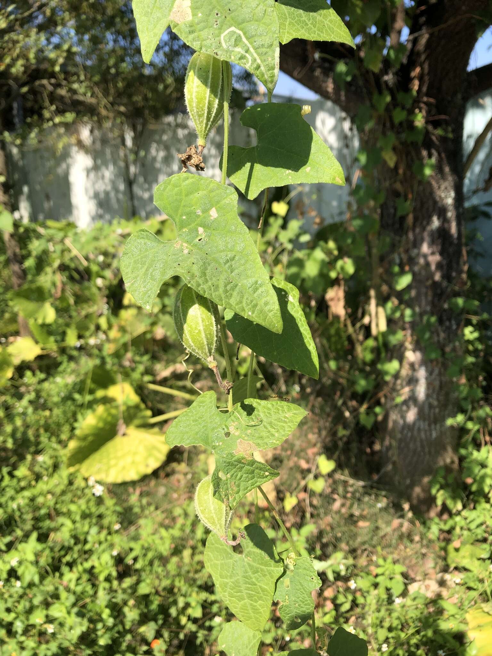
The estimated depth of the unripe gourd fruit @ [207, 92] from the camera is 26.8 centimeters.
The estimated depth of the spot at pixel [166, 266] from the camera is 24.0 centimeters.
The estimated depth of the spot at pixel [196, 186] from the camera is 25.3 centimeters.
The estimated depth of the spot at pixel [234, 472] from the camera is 25.3 centimeters.
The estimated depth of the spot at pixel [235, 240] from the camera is 24.1 centimeters.
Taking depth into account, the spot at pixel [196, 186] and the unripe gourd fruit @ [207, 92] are 5.2 centimeters apart.
